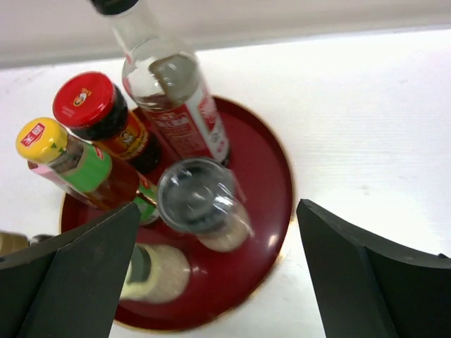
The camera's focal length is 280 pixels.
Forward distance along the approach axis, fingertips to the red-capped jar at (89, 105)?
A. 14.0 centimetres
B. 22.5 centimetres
A
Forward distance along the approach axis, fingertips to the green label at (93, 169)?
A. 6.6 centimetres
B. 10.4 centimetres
A
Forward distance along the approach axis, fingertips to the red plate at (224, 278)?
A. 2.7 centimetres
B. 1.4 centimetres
A
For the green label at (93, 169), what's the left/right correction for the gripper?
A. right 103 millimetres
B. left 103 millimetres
B
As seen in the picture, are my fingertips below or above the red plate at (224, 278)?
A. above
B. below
A
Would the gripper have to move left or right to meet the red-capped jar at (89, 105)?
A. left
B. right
A
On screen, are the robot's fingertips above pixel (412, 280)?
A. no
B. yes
B
